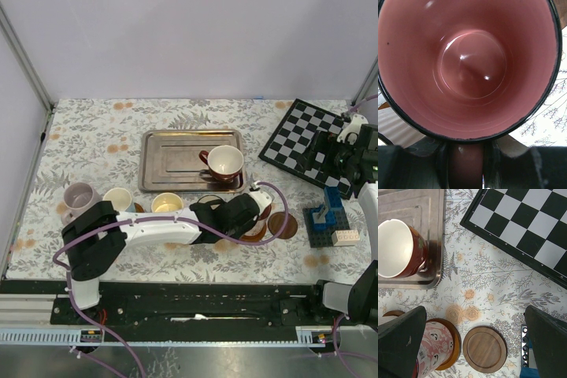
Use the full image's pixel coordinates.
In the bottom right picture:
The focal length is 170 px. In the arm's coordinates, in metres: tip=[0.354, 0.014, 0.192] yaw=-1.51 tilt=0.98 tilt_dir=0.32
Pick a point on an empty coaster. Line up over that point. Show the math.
Empty coaster: at (484, 350)
Going straight down, the gripper lands at: (513, 302)
Gap right in the image ≈ -0.056 m
Gap up in the image ≈ -0.092 m
Image right, in the arm's axes = (cos(yaw), sin(yaw)) = (cos(-1.51), sin(-1.51)) = (0.061, -0.998)
Image up, in the arm's axes = (-sin(yaw), cos(yaw)) = (0.998, 0.061)
Move = gap right · image right + gap up · image up = -0.056 · (0.061, -0.998) + (-0.092) · (0.998, 0.061) = (-0.095, 0.050) m
Target = tip + move = (0.354, 0.014) + (-0.095, 0.050) = (0.259, 0.064) m
Length of the move = √((-0.095)² + 0.050²) = 0.107 m
Lined up before the move (within 0.02 m)? 0.107 ≥ 0.02, so no
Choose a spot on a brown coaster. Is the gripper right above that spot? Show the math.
Brown coaster: at (458, 339)
Going straight down, the gripper lands at: (513, 302)
Gap right in the image ≈ -0.111 m
Gap up in the image ≈ -0.075 m
Image right, in the arm's axes = (cos(yaw), sin(yaw)) = (cos(-1.51), sin(-1.51)) = (0.061, -0.998)
Image up, in the arm's axes = (-sin(yaw), cos(yaw)) = (0.998, 0.061)
Move = gap right · image right + gap up · image up = -0.111 · (0.061, -0.998) + (-0.075) · (0.998, 0.061) = (-0.082, 0.106) m
Target = tip + move = (0.354, 0.014) + (-0.082, 0.106) = (0.272, 0.120) m
Length of the move = √((-0.082)² + 0.106²) = 0.134 m
Lined up (within 0.02 m)? 0.134 ≥ 0.02, so no
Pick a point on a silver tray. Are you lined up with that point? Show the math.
Silver tray: at (384, 209)
Going straight down, the gripper lands at: (513, 302)
Gap right in the image ≈ -0.320 m
Gap up in the image ≈ 0.236 m
Image right, in the arm's axes = (cos(yaw), sin(yaw)) = (cos(-1.51), sin(-1.51)) = (0.061, -0.998)
Image up, in the arm's axes = (-sin(yaw), cos(yaw)) = (0.998, 0.061)
Move = gap right · image right + gap up · image up = -0.320 · (0.061, -0.998) + 0.236 · (0.998, 0.061) = (0.216, 0.334) m
Target = tip + move = (0.354, 0.014) + (0.216, 0.334) = (0.570, 0.348) m
Length of the move = √(0.216² + 0.334²) = 0.398 m
Lined up (within 0.02 m)? 0.398 ≥ 0.02, so no
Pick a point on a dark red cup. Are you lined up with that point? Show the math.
Dark red cup: at (396, 249)
Going straight down, the gripper lands at: (513, 302)
Gap right in the image ≈ -0.247 m
Gap up in the image ≈ 0.117 m
Image right, in the arm's axes = (cos(yaw), sin(yaw)) = (cos(-1.51), sin(-1.51)) = (0.061, -0.998)
Image up, in the arm's axes = (-sin(yaw), cos(yaw)) = (0.998, 0.061)
Move = gap right · image right + gap up · image up = -0.247 · (0.061, -0.998) + 0.117 · (0.998, 0.061) = (0.102, 0.254) m
Target = tip + move = (0.354, 0.014) + (0.102, 0.254) = (0.456, 0.268) m
Length of the move = √(0.102² + 0.254²) = 0.274 m
Lined up (within 0.02 m)? 0.274 ≥ 0.02, so no
